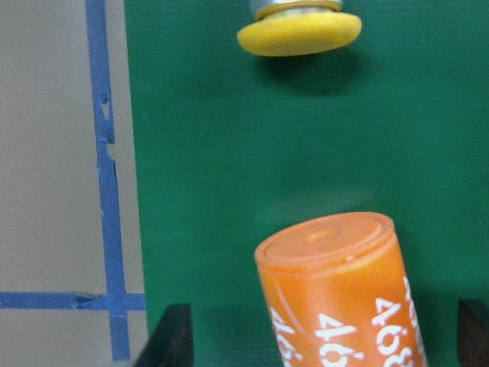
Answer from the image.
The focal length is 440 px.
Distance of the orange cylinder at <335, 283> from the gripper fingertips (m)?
0.044

